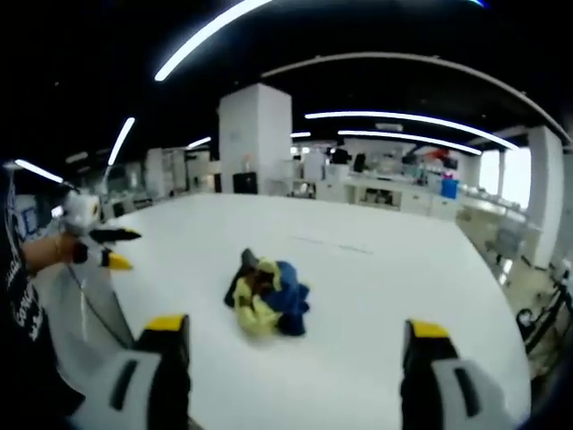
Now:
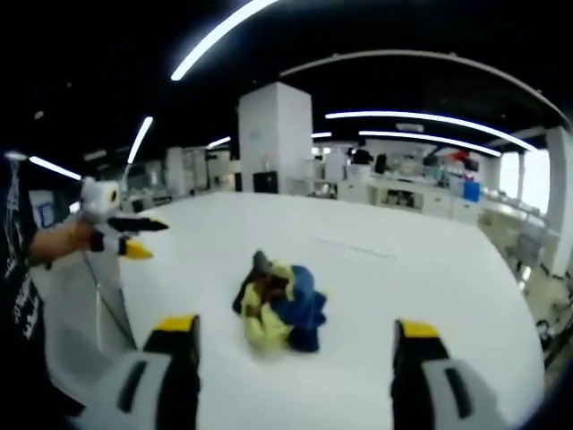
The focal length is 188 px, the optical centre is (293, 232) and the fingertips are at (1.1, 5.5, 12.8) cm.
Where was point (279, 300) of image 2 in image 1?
[268, 291]
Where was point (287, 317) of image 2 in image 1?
[276, 305]
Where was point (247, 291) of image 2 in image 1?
[239, 284]
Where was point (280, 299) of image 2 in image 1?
[269, 290]
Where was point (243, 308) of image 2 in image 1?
[236, 299]
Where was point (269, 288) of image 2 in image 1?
[259, 282]
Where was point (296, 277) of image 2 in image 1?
[281, 271]
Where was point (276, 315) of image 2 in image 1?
[265, 304]
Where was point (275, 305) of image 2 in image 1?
[264, 296]
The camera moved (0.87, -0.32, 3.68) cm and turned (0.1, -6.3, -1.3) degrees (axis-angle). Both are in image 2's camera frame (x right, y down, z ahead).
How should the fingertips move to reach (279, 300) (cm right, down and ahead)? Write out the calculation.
Match in image 1: (268, 291)
Lens distortion: small
Without the rotation = (268, 291) rotated by (-0.1, 6.3, 1.3) degrees = (287, 290)
Parallax in y = 290 − 300 = -10 px
Pixels from centre = 290 − 232 = 58 px
Depth = (focal length × move down − pixels from centre × move ahead) / parallax = (188 × (-0.32) − 58 × 3.68) / (-10) = (-60.16 − 213.44) / (-10) = -273.6 / (-10) = 27.4 cm
Right of the camera ≈ -2.1 cm
Down from the camera ≈ 10.3 cm
From the fingertips = (right, down, depth) − fingertips = (-2.1, 10.3, 27.4) − (1.1, 5.5, 12.8) = (-3.2, 4.8, 14.6) cm
Between the fingers? no
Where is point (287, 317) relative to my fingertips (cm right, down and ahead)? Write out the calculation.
Match in image 1: (276, 305)
Lens distortion: too large to triangulate
Depth ≈ 24.1 cm
Right of the camera ≈ -0.7 cm
Down from the camera ≈ 11.7 cm
From the fingertips = (right, down, depth) − fingertips = (-0.7, 11.7, 24.1) − (1.1, 5.5, 12.8) = (-1.8, 6.2, 11.3) cm
Between the fingers? no
